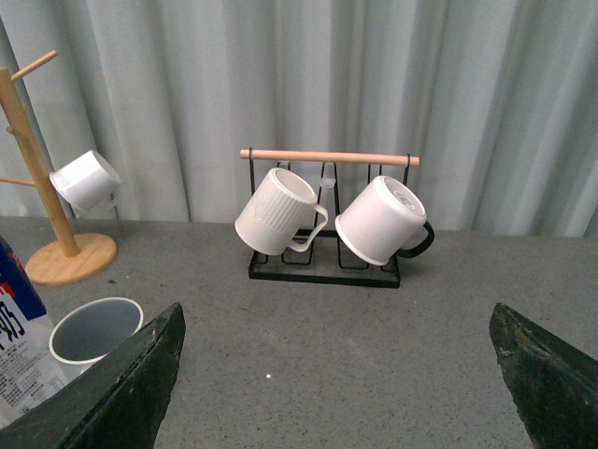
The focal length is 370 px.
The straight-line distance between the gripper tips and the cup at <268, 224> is 39.2 centimeters.
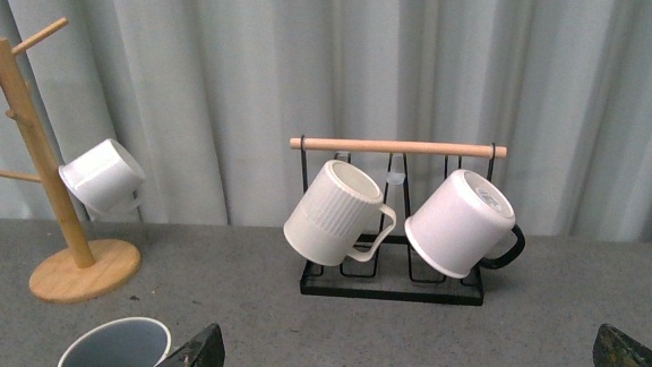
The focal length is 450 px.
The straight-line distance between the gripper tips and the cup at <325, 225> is 39.1 centimeters.
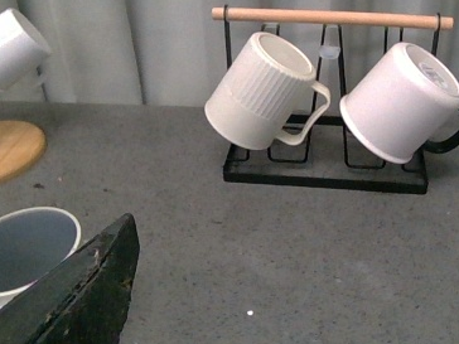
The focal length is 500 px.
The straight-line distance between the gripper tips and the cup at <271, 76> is 37.7 centimeters.
